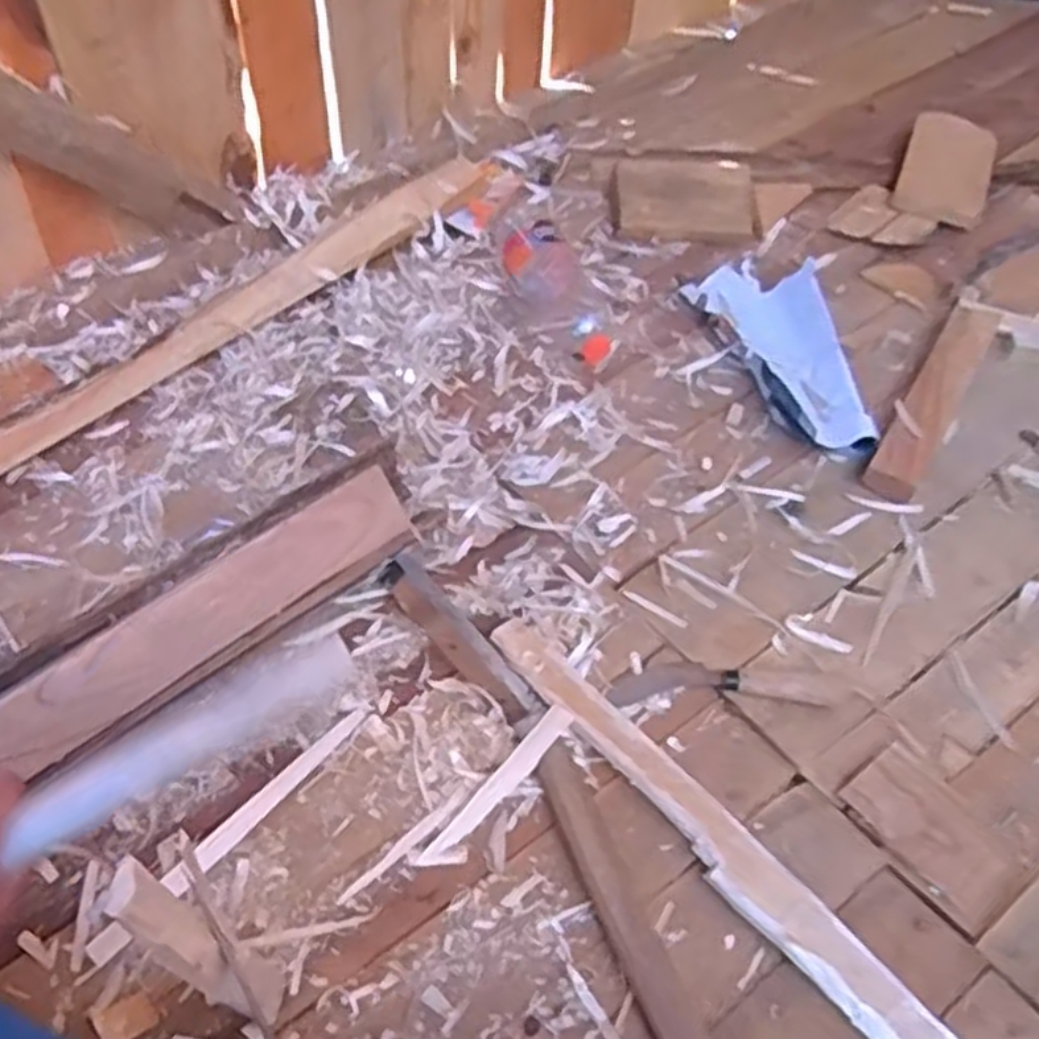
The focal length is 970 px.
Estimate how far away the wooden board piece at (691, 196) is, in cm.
108.4
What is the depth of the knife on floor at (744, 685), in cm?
78.6
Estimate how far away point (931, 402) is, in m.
0.941
